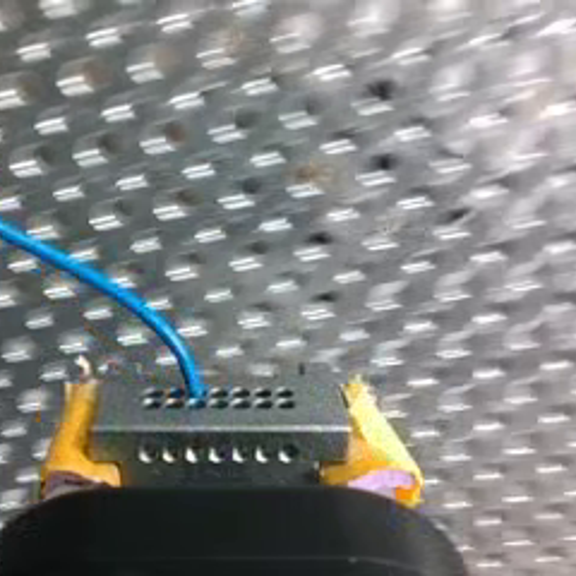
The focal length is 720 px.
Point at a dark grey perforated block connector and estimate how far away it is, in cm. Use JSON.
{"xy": [250, 435], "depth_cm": 11.3}
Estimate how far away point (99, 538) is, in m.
0.077
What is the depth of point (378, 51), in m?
0.193
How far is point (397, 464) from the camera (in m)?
0.113
